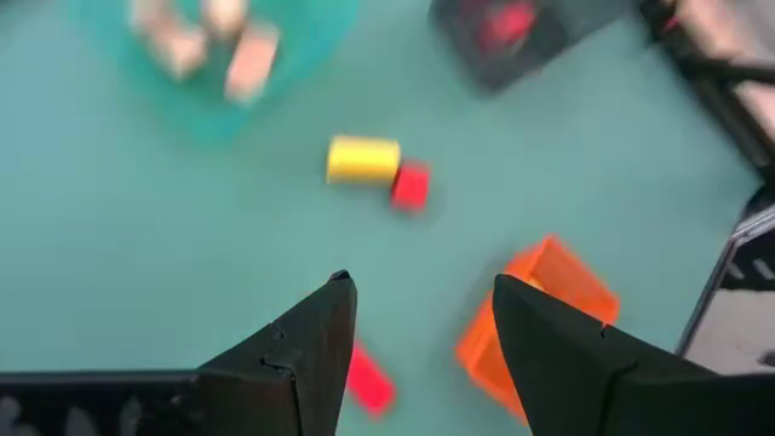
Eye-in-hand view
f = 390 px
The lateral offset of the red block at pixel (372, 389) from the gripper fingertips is 2.7 cm to the left.
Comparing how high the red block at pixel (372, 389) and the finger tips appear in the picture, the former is lower.
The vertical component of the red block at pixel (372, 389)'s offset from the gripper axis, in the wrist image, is 19.7 cm down.
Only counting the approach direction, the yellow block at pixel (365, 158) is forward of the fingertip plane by 25.3 cm.
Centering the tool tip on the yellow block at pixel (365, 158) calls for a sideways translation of 3.4 cm to the left.
